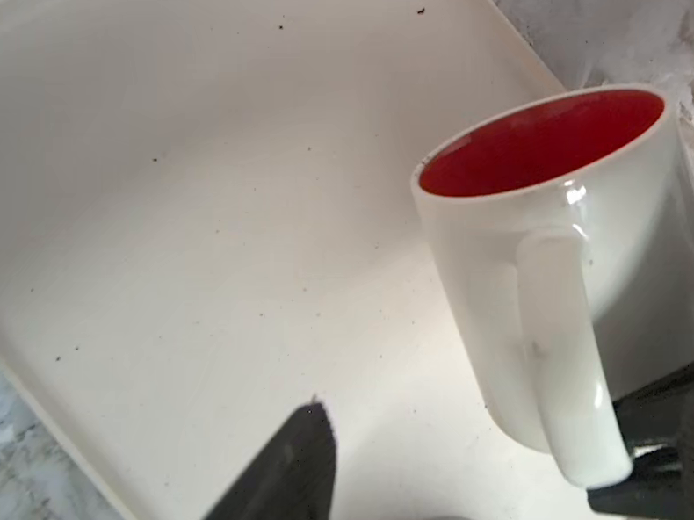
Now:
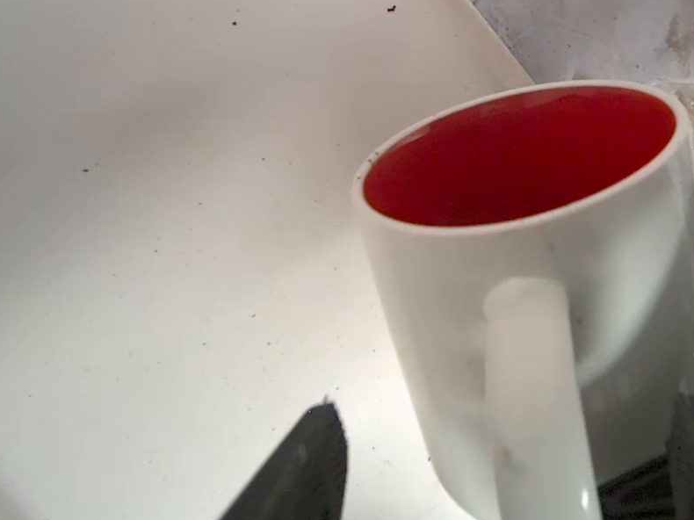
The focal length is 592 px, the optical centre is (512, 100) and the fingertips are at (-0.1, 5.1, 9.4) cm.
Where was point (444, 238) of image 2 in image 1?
[479, 202]
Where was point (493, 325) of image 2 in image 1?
[522, 267]
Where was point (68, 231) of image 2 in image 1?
[142, 214]
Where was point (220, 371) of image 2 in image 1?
[276, 339]
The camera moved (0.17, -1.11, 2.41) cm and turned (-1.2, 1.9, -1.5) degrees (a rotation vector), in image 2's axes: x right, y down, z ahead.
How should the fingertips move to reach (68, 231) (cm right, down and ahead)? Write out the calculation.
Match in image 1: (142, 214)
Lens distortion: small
With the camera's turn undone = (142, 214) rotated by (1.2, -1.9, 1.5) degrees = (113, 193)
Shift in x = 113 - 68 = 45 px
Pixels from centre = 113 - 512 = -399 px
Depth = (focal length · move right - pixels from centre · move ahead) / shift = (592 · 0.17 - (-399) · 2.41) / 45 = (100.64 - (-961.59)) / 45 = 1062.23 / 45 = 23.6 cm
Right of the camera ≈ -17.7 cm
Down from the camera ≈ 4.8 cm
From the fingertips = (right, down, depth) - fingertips = (-17.7, 4.8, 23.6) - (-0.1, 5.1, 9.4) = (-17.6, -0.3, 14.2) cm
Between the fingers? no
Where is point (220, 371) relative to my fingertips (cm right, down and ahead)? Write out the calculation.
Match in image 1: (276, 339)
Lens distortion: small
With the camera's turn undone = (276, 339) rotated by (1.2, -1.9, 1.5) degrees = (249, 321)
Shift in y = 321 - 371 = -50 px
Pixels from centre = 321 - 100 = 221 px
Depth = (focal length · move down - pixels from centre · move ahead) / shift = (592 · (-1.11) - 221 · 2.41) / (-50) = (-657.12 - 532.61) / (-50) = -1189.73 / (-50) = 23.8 cm
Right of the camera ≈ -11.7 cm
Down from the camera ≈ 10.1 cm
From the fingertips = (right, down, depth) - fingertips = (-11.7, 10.1, 23.8) - (-0.1, 5.1, 9.4) = (-11.6, 5.0, 14.4) cm
Between the fingers? no
